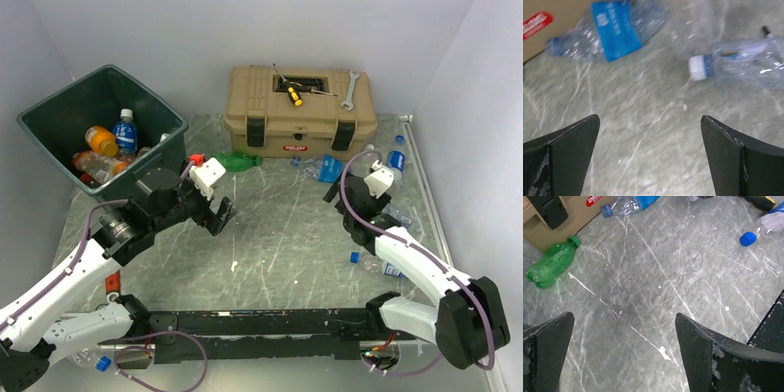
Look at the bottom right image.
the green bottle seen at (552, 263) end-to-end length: 158 mm
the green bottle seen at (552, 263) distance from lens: 417 mm
